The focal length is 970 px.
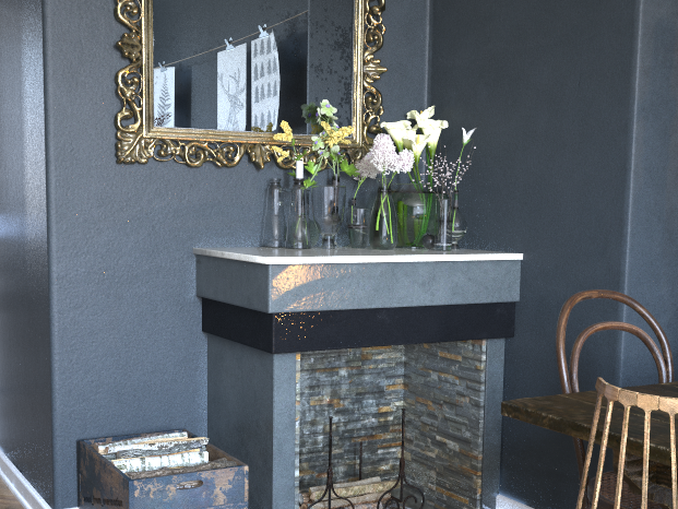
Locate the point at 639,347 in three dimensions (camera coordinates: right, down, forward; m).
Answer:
(0.95, 0.30, 3.05)

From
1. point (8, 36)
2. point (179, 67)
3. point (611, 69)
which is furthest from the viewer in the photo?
point (8, 36)

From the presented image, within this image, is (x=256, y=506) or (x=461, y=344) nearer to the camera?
(x=256, y=506)

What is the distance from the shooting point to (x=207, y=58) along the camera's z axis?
3433 millimetres

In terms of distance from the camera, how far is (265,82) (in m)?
3.55

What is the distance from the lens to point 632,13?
9.80 feet

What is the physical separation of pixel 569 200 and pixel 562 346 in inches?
36.5

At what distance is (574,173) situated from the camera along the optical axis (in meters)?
3.20

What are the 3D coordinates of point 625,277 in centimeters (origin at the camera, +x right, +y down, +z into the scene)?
(89, 7, 301)

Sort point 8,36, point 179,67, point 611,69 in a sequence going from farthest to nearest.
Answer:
1. point 8,36
2. point 179,67
3. point 611,69

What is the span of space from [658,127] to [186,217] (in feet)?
5.27

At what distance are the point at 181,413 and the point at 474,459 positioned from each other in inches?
42.4

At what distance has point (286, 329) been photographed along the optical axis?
300 centimetres

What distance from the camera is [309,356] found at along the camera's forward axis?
12.0 ft

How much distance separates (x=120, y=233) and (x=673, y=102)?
1.85 metres

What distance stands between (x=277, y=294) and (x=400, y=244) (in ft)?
2.66

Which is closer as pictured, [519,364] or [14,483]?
[519,364]

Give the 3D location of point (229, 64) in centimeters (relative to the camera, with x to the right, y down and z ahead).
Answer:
(-38, -66, 348)

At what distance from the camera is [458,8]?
12.3 feet

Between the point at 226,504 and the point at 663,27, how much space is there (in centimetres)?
198

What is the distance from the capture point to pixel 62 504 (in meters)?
3.27

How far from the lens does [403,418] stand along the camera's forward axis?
345cm
